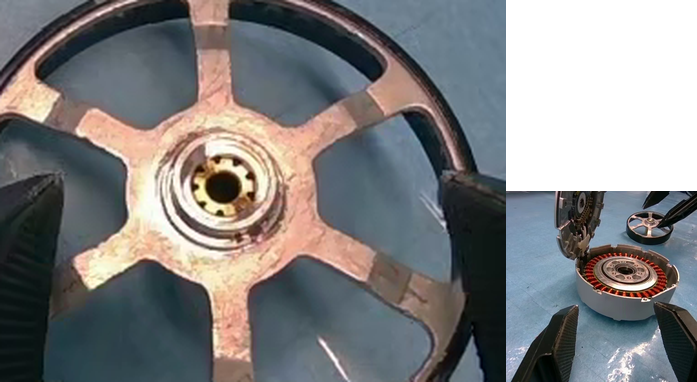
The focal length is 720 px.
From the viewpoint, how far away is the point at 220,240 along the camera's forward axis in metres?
0.105

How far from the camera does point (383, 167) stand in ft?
0.500

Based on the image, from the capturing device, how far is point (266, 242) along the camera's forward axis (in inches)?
4.16

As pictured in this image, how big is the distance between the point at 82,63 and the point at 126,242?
0.138 feet

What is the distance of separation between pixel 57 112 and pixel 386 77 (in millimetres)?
52

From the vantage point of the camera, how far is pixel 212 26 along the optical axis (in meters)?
0.115

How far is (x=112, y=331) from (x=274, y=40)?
0.066 metres

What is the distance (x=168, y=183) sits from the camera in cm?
10.7

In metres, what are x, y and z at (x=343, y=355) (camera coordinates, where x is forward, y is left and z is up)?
(0.140, -0.016, -0.030)

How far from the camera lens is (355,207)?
14.8cm

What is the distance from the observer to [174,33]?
0.136 meters

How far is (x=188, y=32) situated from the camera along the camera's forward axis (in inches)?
5.41

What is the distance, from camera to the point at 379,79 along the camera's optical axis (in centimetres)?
11.3

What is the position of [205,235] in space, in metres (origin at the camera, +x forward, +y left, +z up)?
(0.106, 0.007, -0.006)

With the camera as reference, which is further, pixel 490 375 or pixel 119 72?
pixel 119 72

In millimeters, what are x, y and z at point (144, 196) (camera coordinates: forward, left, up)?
(106, 16, -1)

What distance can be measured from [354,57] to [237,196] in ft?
0.108
